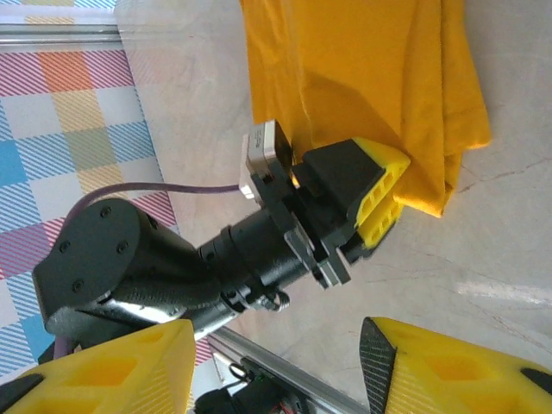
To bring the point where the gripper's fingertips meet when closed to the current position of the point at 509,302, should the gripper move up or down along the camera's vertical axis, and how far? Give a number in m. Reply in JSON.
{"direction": "down", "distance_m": 0.026}

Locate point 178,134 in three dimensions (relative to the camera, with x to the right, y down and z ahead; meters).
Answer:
(-0.170, -0.134, 0.612)

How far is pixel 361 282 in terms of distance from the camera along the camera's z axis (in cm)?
32.4

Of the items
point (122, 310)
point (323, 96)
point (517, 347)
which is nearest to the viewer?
point (122, 310)

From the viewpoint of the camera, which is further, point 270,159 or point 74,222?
point 270,159

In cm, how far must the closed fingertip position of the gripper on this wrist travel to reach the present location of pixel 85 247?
11.6

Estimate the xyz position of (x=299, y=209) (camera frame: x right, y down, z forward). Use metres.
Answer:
(0.017, 0.001, 0.208)

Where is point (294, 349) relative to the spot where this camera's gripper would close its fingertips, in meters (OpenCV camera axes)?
(0.030, 0.165, 0.384)

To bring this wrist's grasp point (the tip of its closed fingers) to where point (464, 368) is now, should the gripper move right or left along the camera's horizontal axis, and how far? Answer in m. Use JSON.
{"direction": "right", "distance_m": 0.038}

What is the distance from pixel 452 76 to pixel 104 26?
80.2 centimetres

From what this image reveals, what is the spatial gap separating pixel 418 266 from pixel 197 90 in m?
0.391

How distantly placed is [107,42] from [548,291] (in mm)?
911

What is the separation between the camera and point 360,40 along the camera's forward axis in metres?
0.243

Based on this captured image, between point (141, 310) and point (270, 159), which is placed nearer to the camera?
point (141, 310)

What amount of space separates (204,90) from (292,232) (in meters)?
0.355

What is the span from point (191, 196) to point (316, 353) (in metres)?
0.365

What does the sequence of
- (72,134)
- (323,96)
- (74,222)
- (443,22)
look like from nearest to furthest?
(74,222) < (443,22) < (323,96) < (72,134)

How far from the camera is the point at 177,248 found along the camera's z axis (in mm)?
176

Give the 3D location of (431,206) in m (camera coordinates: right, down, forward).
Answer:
(0.108, -0.001, 0.227)

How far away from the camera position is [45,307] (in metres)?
0.152

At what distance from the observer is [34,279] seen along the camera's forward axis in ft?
0.536

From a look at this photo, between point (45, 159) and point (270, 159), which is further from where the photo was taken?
point (45, 159)

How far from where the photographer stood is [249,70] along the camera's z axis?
0.363m

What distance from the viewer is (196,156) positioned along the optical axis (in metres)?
0.572

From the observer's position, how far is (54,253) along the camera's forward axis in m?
0.168

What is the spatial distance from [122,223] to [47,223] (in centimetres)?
65.9

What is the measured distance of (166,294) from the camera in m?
0.165
